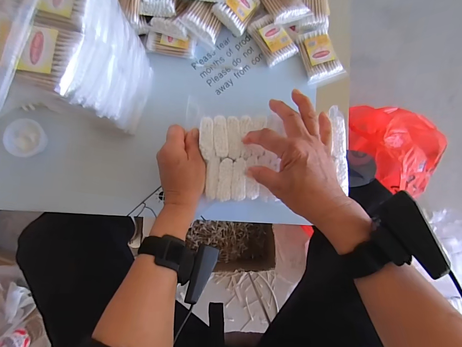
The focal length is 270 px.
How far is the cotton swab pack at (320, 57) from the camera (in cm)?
44.2
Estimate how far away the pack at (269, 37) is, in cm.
43.8
